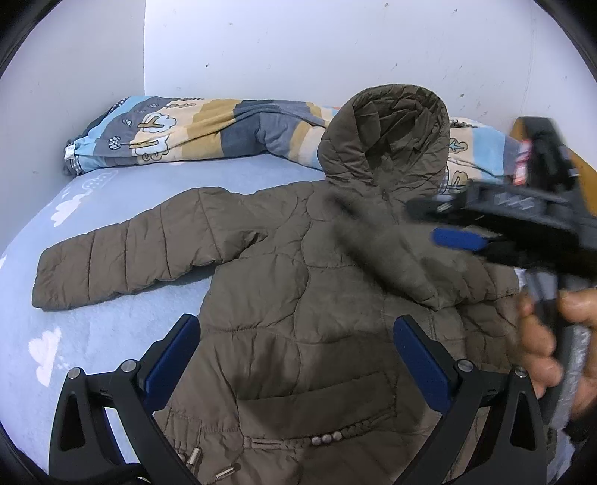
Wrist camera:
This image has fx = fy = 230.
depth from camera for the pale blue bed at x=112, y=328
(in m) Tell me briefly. I'd estimate 0.200 meters.
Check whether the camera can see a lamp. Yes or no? no
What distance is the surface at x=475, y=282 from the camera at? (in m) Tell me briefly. That's 0.241 meters.
